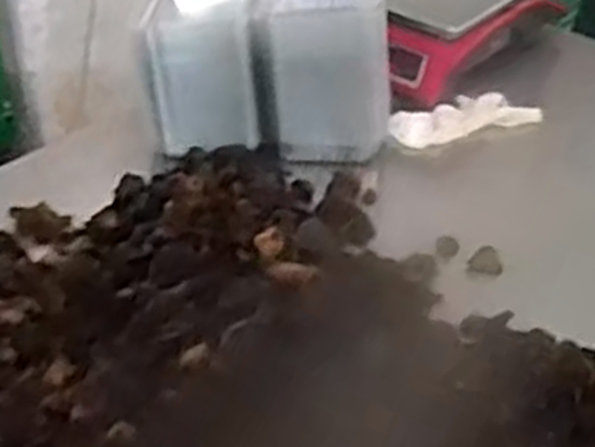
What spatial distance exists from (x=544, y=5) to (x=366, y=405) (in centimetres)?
75.3

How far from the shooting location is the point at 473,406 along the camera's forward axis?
29.83 inches

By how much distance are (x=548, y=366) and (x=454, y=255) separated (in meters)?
0.228

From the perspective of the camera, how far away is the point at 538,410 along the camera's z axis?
2.480 feet

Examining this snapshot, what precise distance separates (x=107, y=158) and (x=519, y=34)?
552 mm

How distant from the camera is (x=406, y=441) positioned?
0.734 metres

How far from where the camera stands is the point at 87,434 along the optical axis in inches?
26.75

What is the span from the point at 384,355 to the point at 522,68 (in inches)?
30.21

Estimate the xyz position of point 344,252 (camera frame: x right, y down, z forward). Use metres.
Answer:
(0.043, 0.026, 0.933)

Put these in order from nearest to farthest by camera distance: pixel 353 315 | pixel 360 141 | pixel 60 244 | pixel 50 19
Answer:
pixel 353 315 → pixel 60 244 → pixel 360 141 → pixel 50 19

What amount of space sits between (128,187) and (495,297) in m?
0.371

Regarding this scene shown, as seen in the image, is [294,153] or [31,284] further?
[294,153]

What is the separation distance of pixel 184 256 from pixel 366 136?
0.311 meters

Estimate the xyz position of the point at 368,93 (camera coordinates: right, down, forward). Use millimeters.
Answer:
(77, -141, 1104)

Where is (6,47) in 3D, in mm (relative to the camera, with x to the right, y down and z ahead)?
(-477, -288, 1680)

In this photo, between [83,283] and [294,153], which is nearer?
[83,283]

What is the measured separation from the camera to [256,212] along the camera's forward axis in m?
0.921

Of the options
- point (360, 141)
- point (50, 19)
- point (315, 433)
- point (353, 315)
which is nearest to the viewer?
point (315, 433)

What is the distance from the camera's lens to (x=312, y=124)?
1.116 meters

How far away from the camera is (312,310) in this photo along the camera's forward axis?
819 millimetres

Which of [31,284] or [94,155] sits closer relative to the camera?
[31,284]

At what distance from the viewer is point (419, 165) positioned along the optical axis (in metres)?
1.251

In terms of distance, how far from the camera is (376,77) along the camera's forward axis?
110.0 cm
